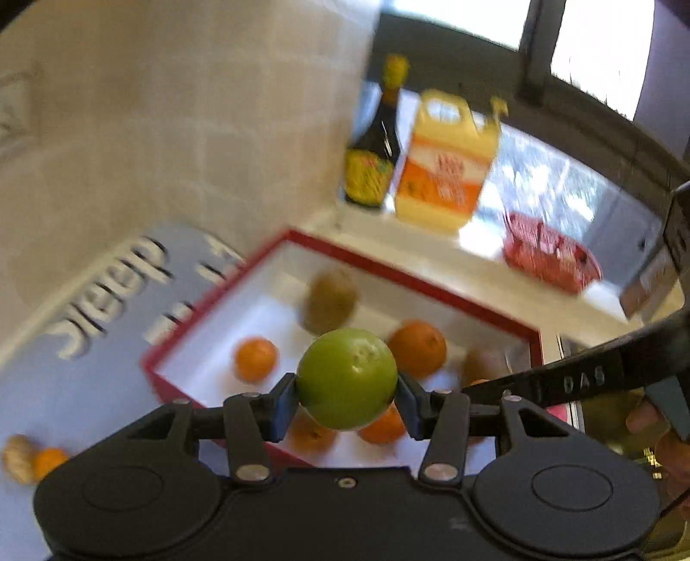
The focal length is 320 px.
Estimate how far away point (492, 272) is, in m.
0.516
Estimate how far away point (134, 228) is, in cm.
36.7
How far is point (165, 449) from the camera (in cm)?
6.2
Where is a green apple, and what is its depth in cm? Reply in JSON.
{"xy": [346, 373], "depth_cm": 12.7}
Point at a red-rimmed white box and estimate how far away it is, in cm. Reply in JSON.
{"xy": [259, 300], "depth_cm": 34.8}
